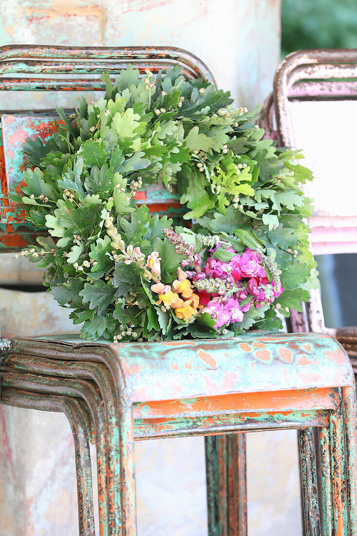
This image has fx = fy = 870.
Prompt: How broad is the wreath of green leaves @ column 180, row 161 (inches)? No need to be exact. Format: JSON
Response: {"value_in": 15}

Prompt: How far back from the lens is the chair seat @ column 211, row 363 (inches)? No need to be exact. Format: JSON
Response: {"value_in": 40}

Prompt: Estimate the physical length of the chair seat @ column 211, row 363 from the picture. Report lengths in inches. No need to be exact. Format: JSON
Response: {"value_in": 16}

